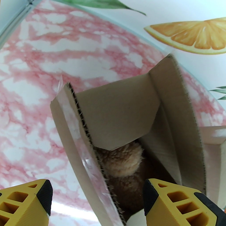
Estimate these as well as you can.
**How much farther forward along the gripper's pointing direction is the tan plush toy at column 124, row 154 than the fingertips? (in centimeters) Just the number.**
6.0

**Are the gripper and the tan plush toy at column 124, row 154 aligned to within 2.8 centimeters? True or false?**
False

